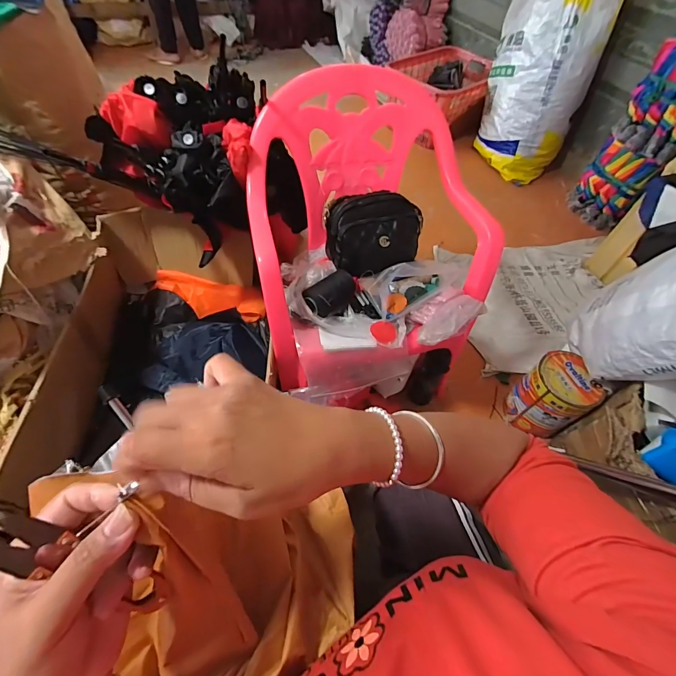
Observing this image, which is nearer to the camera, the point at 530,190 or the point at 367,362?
the point at 367,362

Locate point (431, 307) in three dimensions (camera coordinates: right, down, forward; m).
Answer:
(0.190, -0.062, 0.719)

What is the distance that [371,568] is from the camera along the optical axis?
52.8cm

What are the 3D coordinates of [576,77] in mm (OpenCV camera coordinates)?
(952, -1039, 1410)

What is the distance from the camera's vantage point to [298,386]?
0.801 m

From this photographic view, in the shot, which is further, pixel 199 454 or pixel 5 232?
pixel 5 232

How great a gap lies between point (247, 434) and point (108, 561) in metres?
0.099

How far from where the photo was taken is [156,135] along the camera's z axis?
0.691 meters

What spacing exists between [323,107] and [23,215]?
621 millimetres

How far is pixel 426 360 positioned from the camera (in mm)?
835

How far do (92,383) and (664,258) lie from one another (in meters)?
1.253

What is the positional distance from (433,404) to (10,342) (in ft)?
3.111

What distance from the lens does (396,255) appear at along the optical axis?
29.48 inches

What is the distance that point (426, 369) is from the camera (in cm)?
83.9

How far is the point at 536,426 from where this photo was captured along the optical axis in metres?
0.874

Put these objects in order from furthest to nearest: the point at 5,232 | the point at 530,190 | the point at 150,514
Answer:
the point at 530,190 > the point at 5,232 > the point at 150,514

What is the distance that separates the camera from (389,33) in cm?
202.7

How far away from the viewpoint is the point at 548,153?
1.584 meters

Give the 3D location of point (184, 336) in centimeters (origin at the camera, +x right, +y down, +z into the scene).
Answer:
(-44.0, -0.4, 101.4)

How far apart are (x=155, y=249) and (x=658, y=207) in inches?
57.22

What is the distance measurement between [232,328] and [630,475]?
3.147 ft

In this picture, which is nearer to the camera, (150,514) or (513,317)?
(150,514)

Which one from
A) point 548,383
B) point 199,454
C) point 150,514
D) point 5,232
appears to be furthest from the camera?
point 548,383
